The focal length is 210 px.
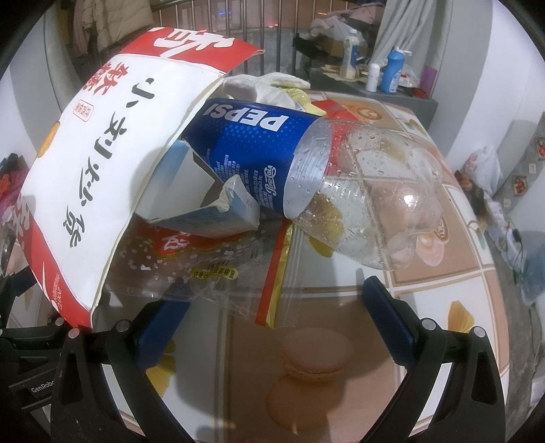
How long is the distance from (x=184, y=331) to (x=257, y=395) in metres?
0.054

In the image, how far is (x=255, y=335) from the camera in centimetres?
10.3

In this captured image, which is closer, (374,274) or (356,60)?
(374,274)

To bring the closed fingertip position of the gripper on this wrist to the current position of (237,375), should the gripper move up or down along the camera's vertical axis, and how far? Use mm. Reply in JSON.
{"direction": "down", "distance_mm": 39}

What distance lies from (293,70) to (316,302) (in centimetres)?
223.1

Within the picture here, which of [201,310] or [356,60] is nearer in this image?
[201,310]

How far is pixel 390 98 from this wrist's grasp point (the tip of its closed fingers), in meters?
0.763

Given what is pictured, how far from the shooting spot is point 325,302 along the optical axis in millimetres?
113

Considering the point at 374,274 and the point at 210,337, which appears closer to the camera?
the point at 210,337

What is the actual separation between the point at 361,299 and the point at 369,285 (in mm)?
16

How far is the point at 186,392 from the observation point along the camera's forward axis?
0.078m

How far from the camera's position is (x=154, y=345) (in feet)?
0.209

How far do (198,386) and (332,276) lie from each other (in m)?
0.102

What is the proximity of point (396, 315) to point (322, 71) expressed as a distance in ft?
2.899

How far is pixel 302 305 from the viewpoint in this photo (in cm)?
11.2

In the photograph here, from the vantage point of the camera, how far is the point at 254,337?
10.2 cm

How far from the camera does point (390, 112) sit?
261 mm

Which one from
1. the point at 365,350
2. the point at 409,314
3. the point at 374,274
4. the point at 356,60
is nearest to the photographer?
the point at 409,314

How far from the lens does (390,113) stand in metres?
0.260

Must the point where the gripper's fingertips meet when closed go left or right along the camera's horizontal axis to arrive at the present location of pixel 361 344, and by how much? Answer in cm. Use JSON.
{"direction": "right", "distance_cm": 4.5}

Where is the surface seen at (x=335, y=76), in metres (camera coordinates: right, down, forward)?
(0.217, -0.573, 0.616)

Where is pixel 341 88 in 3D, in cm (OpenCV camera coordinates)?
(22.7, -49.3, 59.4)

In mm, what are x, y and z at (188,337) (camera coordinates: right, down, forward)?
(-50, 61, 98)

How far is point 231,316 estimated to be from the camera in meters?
0.109

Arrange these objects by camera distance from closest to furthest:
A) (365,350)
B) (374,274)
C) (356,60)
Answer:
(365,350) → (374,274) → (356,60)

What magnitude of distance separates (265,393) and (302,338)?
0.120ft

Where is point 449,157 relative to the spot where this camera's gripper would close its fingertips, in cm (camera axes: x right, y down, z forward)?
(89.5, -40.3, 63.7)
